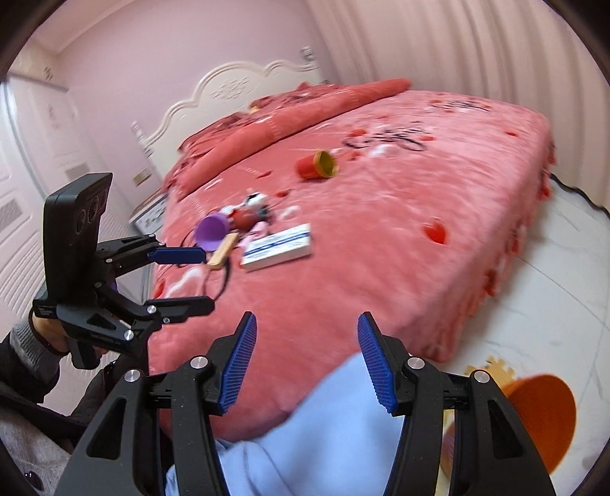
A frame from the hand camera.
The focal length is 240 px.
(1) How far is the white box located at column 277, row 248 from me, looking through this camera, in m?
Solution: 0.350 m
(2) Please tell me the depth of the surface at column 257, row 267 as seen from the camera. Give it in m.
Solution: 0.359 m
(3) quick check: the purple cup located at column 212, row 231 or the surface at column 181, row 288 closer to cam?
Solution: The surface at column 181, row 288
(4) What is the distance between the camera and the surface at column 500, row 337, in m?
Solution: 0.544 m
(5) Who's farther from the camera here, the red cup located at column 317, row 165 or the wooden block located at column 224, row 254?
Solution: The red cup
